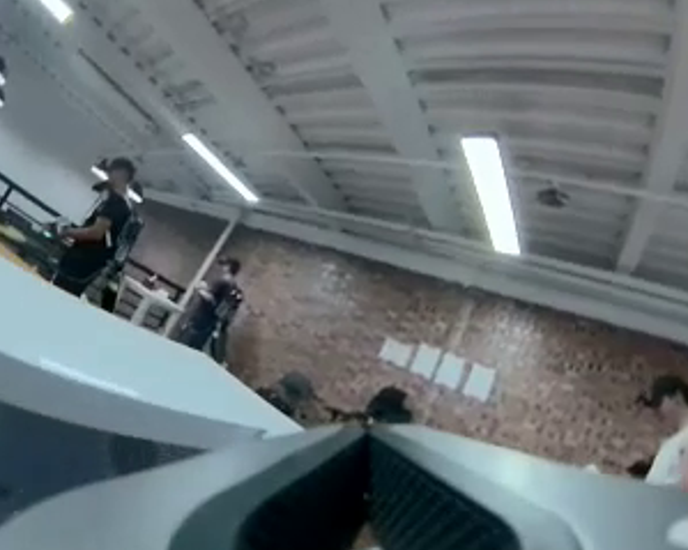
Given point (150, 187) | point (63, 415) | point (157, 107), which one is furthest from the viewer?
point (150, 187)

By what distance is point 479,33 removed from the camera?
1.55 meters

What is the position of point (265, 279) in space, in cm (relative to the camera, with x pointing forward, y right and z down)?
(435.8, -99.6, 6.1)

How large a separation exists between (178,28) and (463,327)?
11.311 ft

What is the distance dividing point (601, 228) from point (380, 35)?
2.25 metres

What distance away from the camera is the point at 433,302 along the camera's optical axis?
3.31 metres

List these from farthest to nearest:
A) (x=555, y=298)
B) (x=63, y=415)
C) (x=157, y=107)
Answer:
(x=157, y=107) → (x=555, y=298) → (x=63, y=415)

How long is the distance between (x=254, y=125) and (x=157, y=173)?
2.68 meters

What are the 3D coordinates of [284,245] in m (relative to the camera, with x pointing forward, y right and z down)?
(4.503, -0.787, -0.392)

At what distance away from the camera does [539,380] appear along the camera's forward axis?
2.60 m

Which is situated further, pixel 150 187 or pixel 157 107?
pixel 150 187

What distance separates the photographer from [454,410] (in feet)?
9.12

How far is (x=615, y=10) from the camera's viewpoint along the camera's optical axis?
1.07 m

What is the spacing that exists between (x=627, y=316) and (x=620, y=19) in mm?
2339

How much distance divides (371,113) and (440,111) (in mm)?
604

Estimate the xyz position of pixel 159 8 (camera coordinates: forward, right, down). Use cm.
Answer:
(196.1, -135.7, -192.3)

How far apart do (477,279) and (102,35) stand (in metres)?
4.73

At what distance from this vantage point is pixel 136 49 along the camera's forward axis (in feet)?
9.72

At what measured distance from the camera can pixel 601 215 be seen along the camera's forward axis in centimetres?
228.1

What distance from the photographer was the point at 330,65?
2.28 meters

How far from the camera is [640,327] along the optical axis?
2.35 meters

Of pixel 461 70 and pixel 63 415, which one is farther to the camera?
pixel 461 70

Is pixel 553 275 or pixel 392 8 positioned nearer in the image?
pixel 392 8
